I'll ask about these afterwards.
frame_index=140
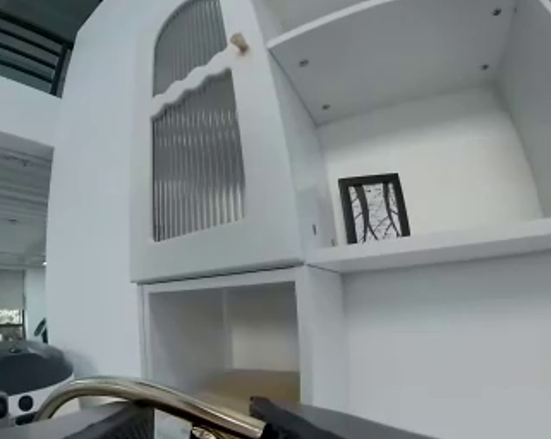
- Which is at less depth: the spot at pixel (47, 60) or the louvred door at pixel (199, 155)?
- The louvred door at pixel (199, 155).
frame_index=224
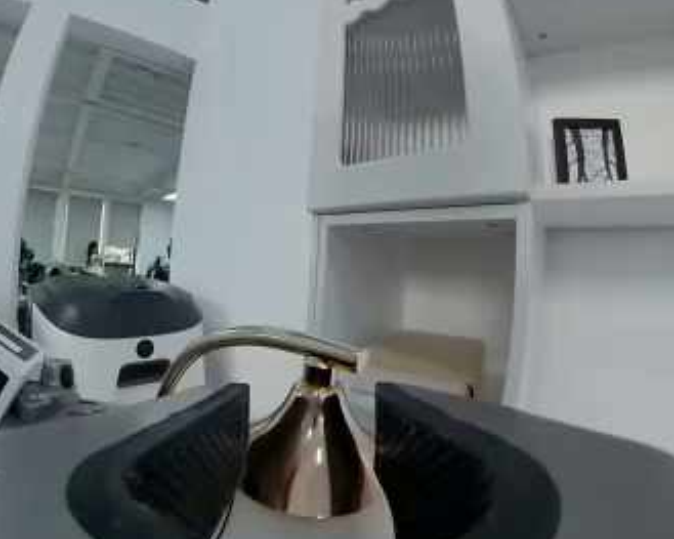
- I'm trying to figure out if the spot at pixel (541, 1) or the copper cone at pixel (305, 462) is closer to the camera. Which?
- The copper cone at pixel (305, 462).
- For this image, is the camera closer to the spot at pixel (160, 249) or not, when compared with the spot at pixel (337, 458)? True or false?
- False.
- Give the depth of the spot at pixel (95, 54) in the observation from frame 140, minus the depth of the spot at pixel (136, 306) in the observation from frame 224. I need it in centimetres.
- 60.7cm.
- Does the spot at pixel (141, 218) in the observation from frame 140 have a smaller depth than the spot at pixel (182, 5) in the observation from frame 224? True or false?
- True.
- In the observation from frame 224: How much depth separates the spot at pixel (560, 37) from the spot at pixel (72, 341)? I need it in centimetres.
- 25.4cm.
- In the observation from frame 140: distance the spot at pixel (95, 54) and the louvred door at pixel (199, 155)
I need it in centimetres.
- 178.2cm.
